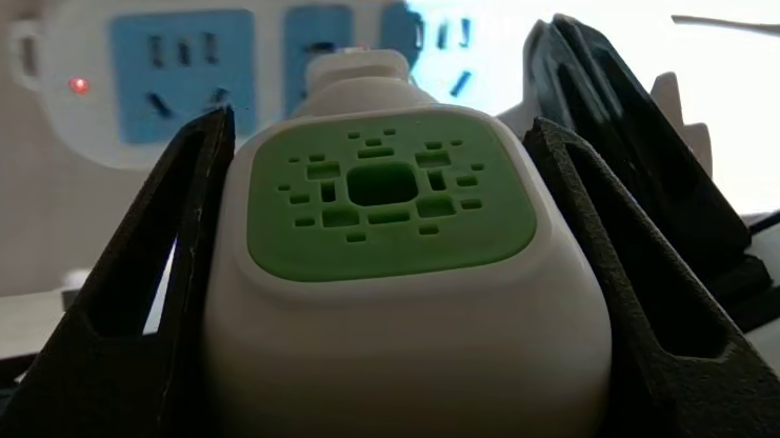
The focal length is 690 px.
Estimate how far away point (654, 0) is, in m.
0.228
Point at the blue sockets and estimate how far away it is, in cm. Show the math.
Location: (180, 73)
Opposite edges: (115, 81), (253, 71)
Apparent size = √((253 − 115)² + (81 − 71)²) = 138 px
True size ≈ 4.0 cm
Depth = focal length × true size ÷ apparent size = 690 × 4.0 ÷ 138 = 20.0 cm
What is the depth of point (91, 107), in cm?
20.1
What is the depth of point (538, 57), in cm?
22.0
